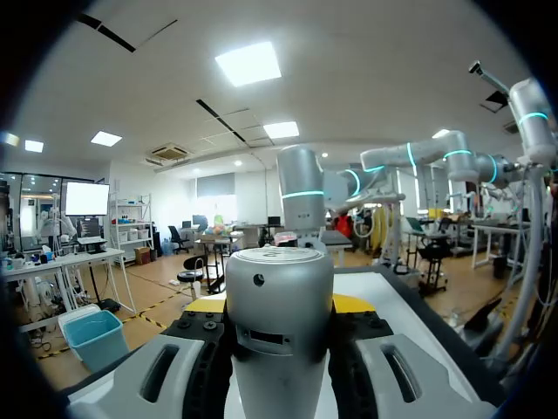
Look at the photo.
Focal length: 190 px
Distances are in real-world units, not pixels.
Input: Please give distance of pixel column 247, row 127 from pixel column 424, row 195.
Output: 454.8 centimetres
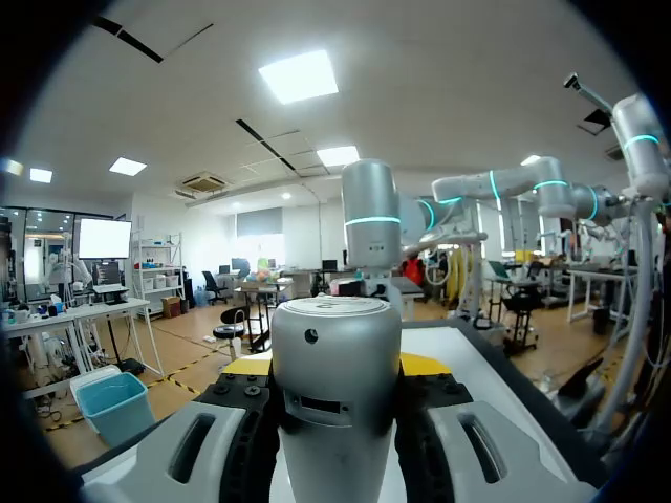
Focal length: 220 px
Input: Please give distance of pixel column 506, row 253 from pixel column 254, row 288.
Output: 498.9 centimetres
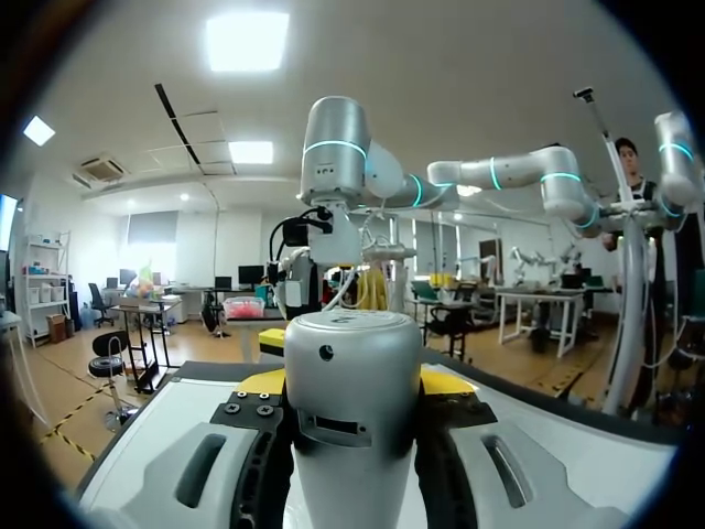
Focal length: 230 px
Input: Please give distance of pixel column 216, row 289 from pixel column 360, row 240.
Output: 410.9 centimetres
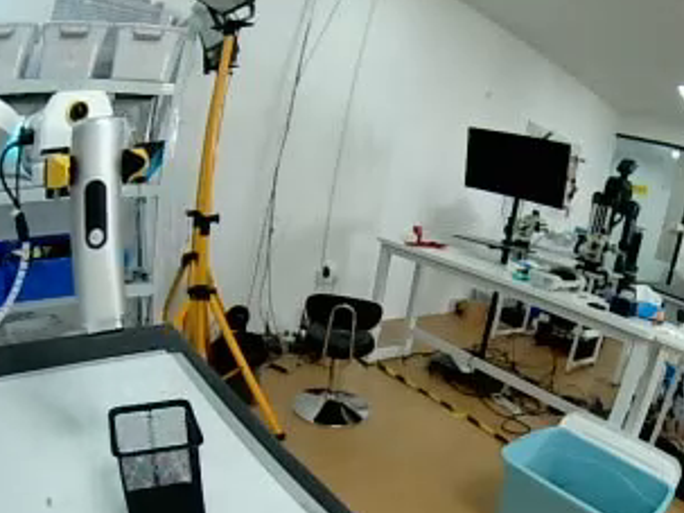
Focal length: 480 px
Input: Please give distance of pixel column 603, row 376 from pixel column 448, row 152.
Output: 209.2 centimetres
